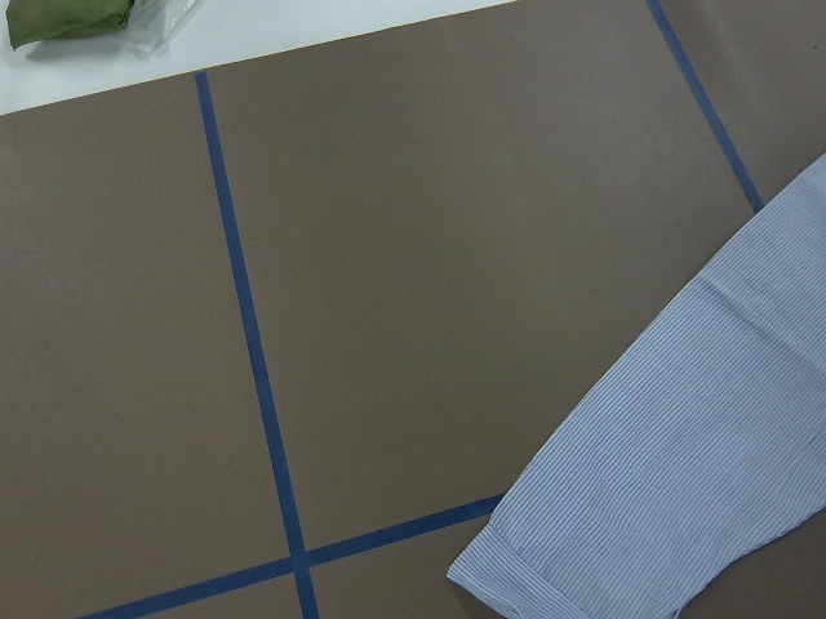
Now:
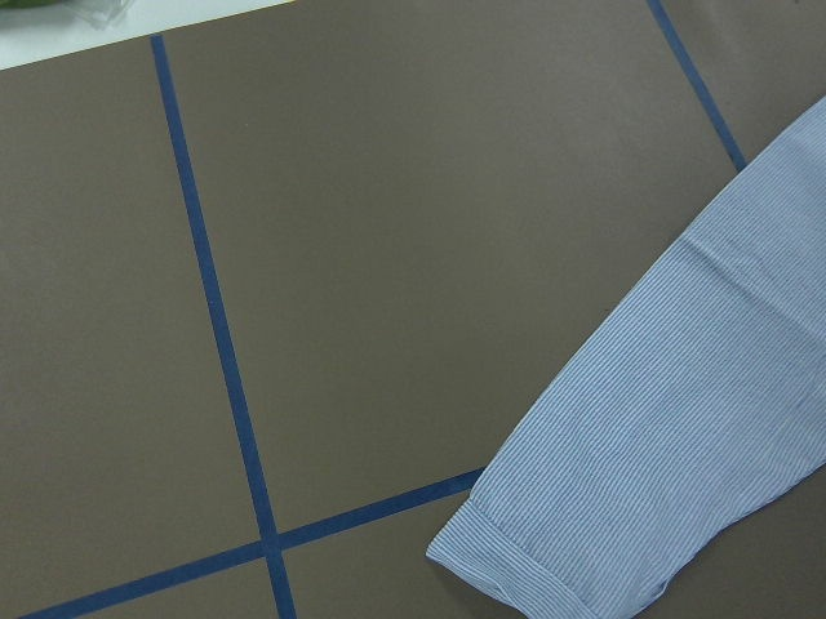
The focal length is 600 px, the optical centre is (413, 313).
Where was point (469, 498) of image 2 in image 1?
[488, 523]
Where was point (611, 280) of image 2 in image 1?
[629, 315]
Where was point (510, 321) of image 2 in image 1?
[531, 353]
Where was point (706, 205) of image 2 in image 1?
[723, 244]
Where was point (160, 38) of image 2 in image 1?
[204, 74]
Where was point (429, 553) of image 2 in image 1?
[449, 575]
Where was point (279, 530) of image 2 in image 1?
[307, 548]
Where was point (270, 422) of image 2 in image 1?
[301, 444]
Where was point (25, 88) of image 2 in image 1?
[77, 120]
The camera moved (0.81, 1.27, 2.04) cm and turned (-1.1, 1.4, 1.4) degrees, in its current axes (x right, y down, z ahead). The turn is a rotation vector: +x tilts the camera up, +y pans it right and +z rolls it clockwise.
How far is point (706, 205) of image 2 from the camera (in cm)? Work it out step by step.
Match in image 1: (723, 244)
Lens distortion: small
Without the rotation = (723, 244) rotated by (1.1, -1.4, -1.4) degrees = (704, 226)
Parallax in y = 226 − 205 = 21 px
Pixels from centre = 226 − 313 = -87 px
Depth = (focal length × move down − pixels from centre × move ahead) / parallax = (600 × 1.27 − (-87) × 2.04) / 21 = (762 − (-177.48)) / 21 = 939.48 / 21 = 44.7 cm
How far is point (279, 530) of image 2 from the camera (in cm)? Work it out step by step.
Match in image 1: (307, 548)
Lens distortion: small
Without the rotation = (307, 548) rotated by (1.1, -1.4, -1.4) degrees = (298, 539)
Parallax in x = 298 − 279 = 19 px
Pixels from centre = 298 − 413 = -115 px
Depth = (focal length × move right − pixels from centre × move ahead) / parallax = (600 × 0.81 − (-115) × 2.04) / 19 = (486 − (-234.6)) / 19 = 720.6 / 19 = 37.9 cm
